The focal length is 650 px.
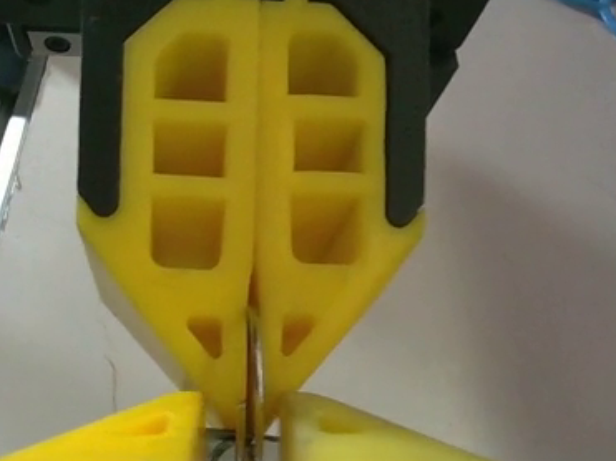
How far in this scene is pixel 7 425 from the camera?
0.878 ft

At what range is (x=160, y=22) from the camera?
9.4cm

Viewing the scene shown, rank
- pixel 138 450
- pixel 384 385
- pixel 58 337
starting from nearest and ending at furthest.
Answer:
1. pixel 138 450
2. pixel 58 337
3. pixel 384 385

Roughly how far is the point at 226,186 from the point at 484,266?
314mm

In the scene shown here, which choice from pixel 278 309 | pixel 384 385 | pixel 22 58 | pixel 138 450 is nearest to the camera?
pixel 138 450

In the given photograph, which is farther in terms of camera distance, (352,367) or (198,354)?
(352,367)

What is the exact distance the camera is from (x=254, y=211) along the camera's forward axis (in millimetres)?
93

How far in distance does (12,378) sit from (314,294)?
23.2cm

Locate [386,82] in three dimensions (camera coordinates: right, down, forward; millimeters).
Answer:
(12, -23, 101)

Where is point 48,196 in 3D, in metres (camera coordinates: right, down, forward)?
(-0.135, -0.018, 0.329)

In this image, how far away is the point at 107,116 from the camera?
90 millimetres

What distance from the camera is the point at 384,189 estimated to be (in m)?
0.099

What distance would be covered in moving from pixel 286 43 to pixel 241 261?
33 mm

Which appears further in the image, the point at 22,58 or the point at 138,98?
the point at 22,58

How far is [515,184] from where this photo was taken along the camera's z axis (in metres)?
0.428

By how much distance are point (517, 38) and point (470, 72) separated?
6.7cm

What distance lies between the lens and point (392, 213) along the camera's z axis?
9.8cm

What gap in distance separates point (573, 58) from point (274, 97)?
48.4cm

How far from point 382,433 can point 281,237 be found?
0.030 meters

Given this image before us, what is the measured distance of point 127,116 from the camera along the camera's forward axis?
3.58 inches

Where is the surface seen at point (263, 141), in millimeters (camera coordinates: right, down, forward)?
(-7, -13, 95)

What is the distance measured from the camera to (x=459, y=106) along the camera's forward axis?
0.454 m

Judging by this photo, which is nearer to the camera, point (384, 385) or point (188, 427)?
point (188, 427)
